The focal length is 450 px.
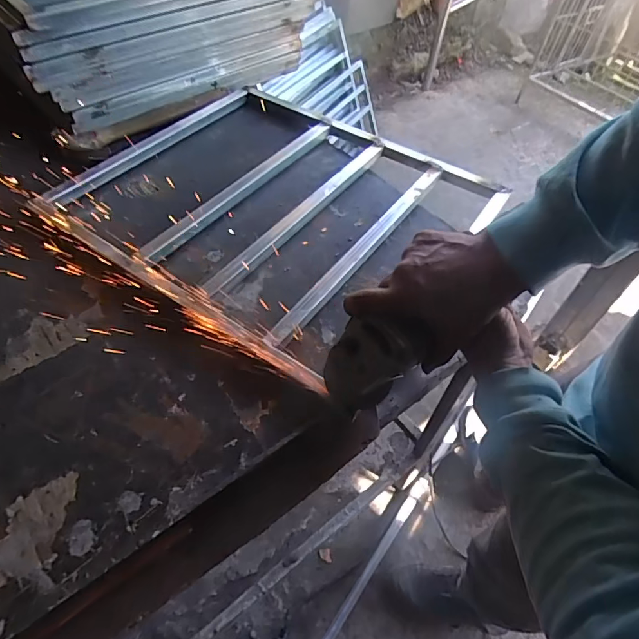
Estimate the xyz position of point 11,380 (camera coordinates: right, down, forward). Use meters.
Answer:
(-0.340, 0.067, 0.495)

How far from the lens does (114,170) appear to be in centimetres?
71.0

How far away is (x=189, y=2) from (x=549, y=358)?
129.4 centimetres

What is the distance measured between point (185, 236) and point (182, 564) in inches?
16.42

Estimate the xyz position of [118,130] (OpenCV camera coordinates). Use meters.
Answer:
(-0.355, -0.335, 0.796)

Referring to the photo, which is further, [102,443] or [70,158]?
[70,158]

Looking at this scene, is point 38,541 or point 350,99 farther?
point 350,99

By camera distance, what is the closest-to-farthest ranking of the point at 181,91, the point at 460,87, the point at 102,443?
the point at 102,443 < the point at 181,91 < the point at 460,87

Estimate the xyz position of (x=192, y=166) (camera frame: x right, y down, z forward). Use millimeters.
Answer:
(-210, -254, 747)

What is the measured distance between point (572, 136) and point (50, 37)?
7.972 feet

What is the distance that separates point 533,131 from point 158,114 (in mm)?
2142

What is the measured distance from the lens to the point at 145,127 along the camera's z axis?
0.823m

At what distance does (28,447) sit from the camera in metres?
0.447

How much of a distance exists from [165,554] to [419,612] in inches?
35.18

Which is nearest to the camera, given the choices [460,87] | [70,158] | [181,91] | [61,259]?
[61,259]

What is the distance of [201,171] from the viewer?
2.466ft

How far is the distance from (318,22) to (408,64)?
103.7cm

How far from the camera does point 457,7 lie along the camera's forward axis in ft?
7.797

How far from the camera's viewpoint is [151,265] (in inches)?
22.60

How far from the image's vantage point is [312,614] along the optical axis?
102.2cm

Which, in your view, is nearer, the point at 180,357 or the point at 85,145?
the point at 180,357

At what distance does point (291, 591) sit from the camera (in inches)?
41.14

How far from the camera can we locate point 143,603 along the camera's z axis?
1.280 ft
